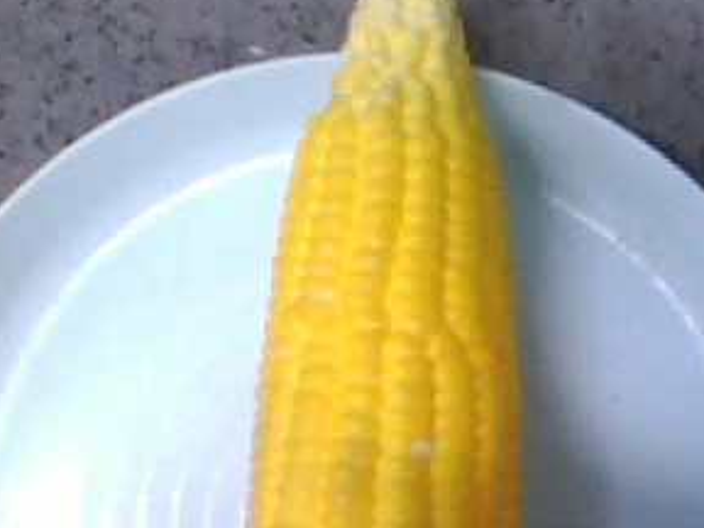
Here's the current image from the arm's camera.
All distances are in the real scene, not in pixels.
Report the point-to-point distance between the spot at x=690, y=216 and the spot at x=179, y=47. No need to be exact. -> 112 millimeters.
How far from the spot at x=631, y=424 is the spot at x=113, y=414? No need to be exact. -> 103 millimeters.
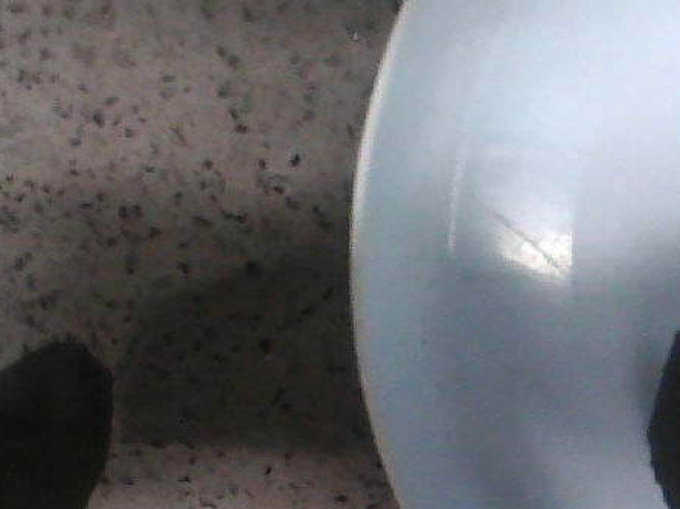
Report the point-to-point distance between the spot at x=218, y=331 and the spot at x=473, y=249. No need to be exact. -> 45 millimeters.
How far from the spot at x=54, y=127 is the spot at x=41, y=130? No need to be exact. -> 2 millimeters.
